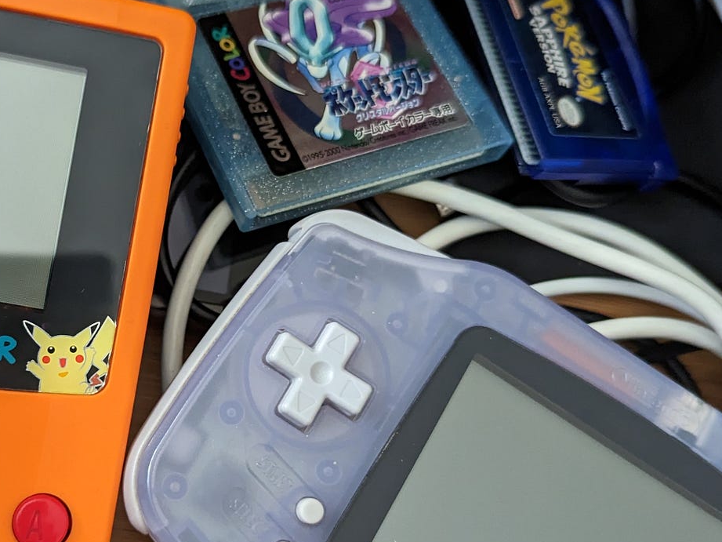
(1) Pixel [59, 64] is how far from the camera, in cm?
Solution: 26.7
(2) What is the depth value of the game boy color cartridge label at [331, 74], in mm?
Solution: 304
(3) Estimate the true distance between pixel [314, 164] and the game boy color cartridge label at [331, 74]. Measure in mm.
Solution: 19
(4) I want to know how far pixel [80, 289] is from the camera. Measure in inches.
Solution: 10.6
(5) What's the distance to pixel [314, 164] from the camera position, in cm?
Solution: 29.8
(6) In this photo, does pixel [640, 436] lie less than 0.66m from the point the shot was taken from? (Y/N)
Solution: Y
